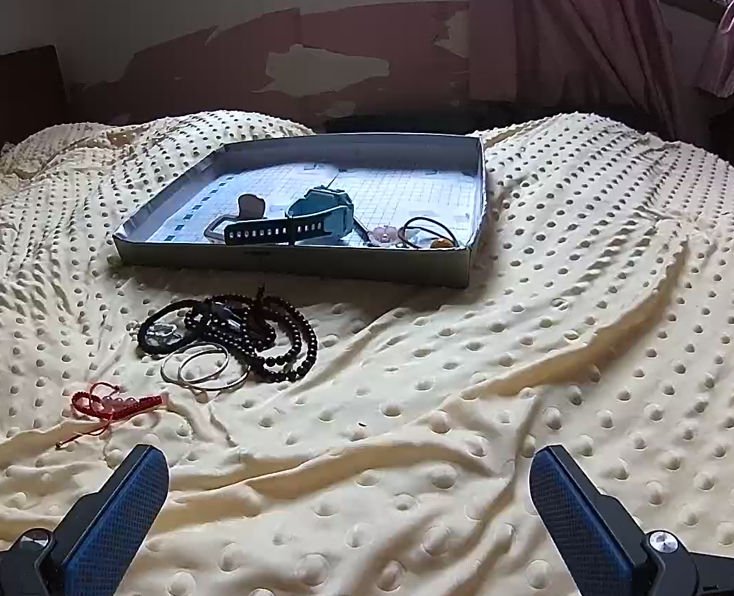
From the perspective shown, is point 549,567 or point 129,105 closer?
point 549,567

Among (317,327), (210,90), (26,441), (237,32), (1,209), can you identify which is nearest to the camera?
(26,441)

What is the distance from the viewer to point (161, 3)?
1.072m

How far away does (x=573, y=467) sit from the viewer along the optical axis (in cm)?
9.3

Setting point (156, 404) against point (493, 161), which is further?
point (493, 161)

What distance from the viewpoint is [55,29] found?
110.3 centimetres

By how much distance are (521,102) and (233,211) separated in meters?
0.926

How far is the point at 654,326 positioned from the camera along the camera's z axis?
0.232m

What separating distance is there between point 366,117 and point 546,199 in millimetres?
953

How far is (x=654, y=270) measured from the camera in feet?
0.913

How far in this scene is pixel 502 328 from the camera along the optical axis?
0.820 ft

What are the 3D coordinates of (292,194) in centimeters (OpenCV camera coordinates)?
(-8.0, -11.3, 45.4)

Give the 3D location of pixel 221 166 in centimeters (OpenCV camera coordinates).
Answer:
(-19.6, -18.3, 54.3)

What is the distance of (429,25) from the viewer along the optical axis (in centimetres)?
103.3

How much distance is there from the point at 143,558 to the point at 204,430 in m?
0.081

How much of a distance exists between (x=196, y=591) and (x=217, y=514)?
0.128ft

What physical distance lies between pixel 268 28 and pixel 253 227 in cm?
113.6

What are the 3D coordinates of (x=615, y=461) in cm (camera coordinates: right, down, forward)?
(11.8, 7.4, 16.5)

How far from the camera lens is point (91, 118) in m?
1.327

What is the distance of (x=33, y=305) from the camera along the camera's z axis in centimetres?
29.4

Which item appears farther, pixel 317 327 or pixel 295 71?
pixel 295 71

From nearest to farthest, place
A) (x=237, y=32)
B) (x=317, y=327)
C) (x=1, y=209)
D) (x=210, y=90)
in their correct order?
(x=317, y=327), (x=1, y=209), (x=237, y=32), (x=210, y=90)

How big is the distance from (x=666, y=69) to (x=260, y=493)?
124.2 centimetres
